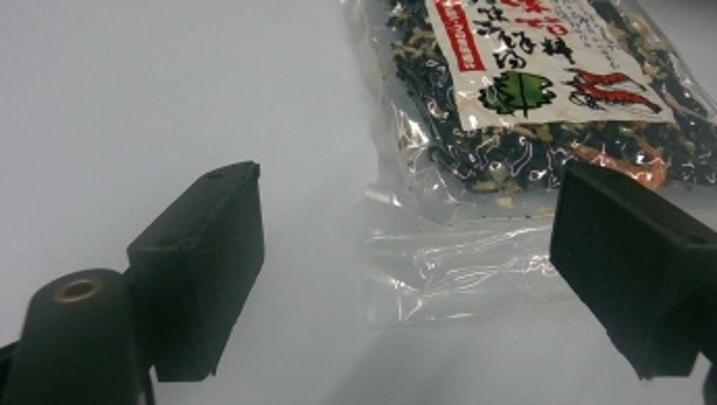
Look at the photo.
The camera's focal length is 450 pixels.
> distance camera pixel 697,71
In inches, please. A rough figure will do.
10
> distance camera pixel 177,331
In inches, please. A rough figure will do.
3
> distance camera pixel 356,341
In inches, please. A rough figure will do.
5
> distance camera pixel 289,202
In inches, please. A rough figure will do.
7
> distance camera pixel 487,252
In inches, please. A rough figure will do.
6
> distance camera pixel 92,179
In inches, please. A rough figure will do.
7
